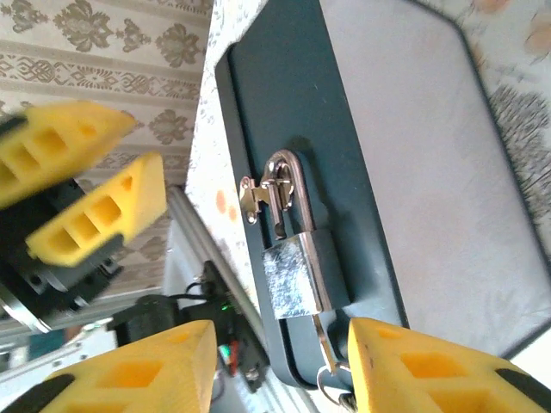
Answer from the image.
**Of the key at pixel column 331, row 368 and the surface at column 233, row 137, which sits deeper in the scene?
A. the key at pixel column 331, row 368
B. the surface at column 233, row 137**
B.

